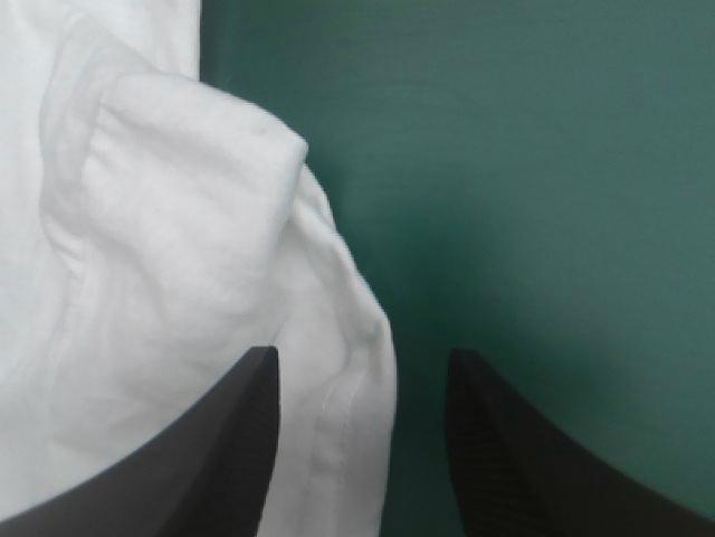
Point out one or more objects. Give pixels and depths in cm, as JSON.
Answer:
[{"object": "teal-green cover", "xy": [536, 169], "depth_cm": 14.5}]

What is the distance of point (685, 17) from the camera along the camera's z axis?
0.139 metres

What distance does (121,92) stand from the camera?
15.5cm

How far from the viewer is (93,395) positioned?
0.163 m

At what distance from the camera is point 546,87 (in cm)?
14.5

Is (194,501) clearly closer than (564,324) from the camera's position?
Yes

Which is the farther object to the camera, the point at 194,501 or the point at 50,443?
the point at 50,443

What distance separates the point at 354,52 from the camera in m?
0.154

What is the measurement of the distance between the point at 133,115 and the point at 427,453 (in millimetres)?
123

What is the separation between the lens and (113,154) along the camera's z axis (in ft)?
0.525

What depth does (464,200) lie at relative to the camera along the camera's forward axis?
0.486ft

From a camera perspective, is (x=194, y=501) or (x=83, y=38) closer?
(x=194, y=501)

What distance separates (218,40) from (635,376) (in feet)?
0.473

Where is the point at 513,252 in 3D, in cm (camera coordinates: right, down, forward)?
(4.1, 0.3, 14.6)

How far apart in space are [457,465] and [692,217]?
86 millimetres

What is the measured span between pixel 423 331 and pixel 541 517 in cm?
8.5

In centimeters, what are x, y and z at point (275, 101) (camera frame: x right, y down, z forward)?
(-2.3, -4.0, 15.8)

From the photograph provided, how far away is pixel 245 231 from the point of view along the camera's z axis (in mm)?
147
